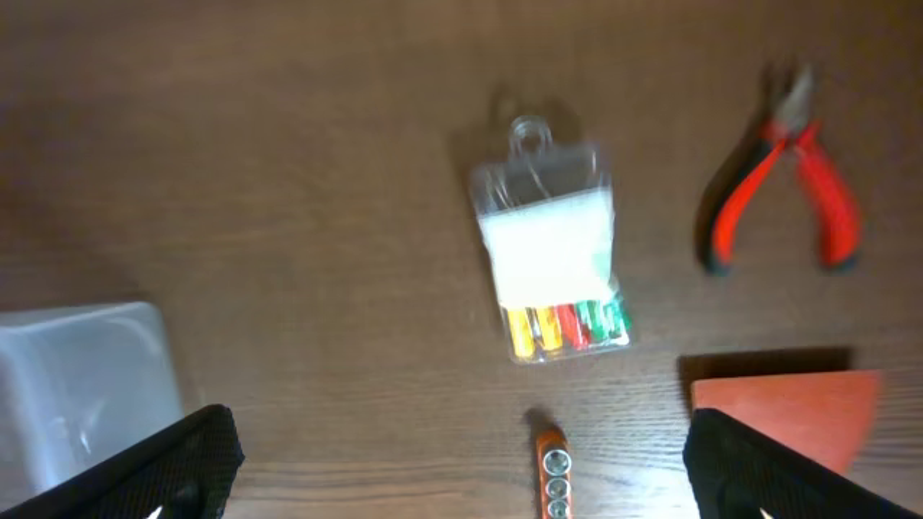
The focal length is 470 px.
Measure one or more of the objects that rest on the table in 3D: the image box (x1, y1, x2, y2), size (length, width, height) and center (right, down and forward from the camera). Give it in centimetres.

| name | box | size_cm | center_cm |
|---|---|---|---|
| clear plastic fuse pack | [472, 117, 630, 363] | [13.0, 6.5, 3.8] | [4.6, -0.8, 24.9] |

